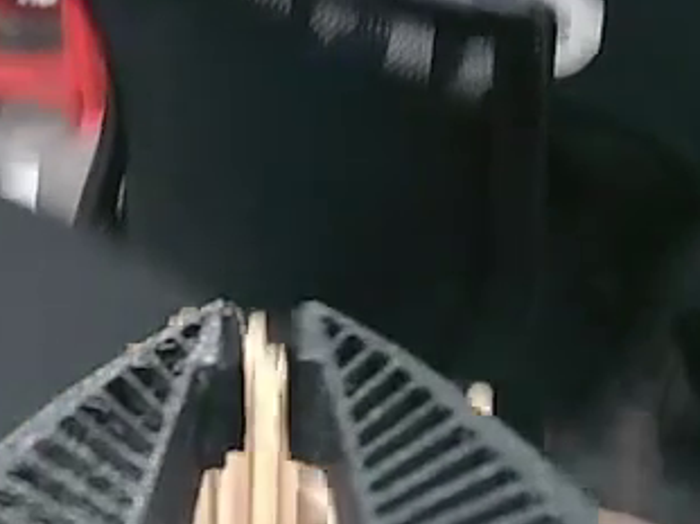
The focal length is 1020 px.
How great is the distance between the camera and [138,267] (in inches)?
19.59

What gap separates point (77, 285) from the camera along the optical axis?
19.02 inches

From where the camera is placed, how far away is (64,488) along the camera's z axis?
0.09 m

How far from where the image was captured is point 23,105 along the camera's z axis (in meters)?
1.64

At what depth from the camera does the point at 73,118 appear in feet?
5.32

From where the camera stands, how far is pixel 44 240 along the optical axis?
50.2 cm

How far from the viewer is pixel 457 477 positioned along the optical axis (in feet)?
0.32
